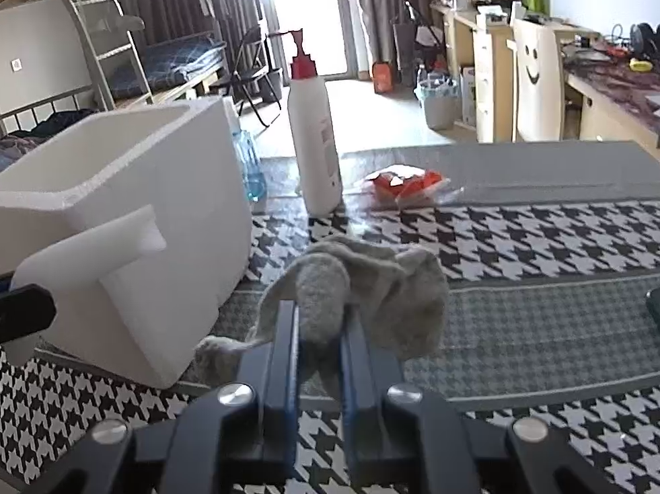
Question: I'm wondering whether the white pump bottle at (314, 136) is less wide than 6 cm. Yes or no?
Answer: Yes

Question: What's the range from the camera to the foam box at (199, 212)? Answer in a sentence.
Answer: The foam box at (199, 212) is at a depth of 30.0 cm.

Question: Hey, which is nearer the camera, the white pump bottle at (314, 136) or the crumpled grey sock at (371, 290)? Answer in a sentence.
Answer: Of the white pump bottle at (314, 136) and the crumpled grey sock at (371, 290), nearest the camera position is the crumpled grey sock.

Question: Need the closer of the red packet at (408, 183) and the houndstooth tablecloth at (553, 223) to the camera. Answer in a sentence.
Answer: Comparing how far the red packet at (408, 183) and the houndstooth tablecloth at (553, 223) are from the camera, the nearer is the houndstooth tablecloth.

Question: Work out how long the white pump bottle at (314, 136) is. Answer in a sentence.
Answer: The longest measurement of the white pump bottle at (314, 136) is around 19.8 cm.

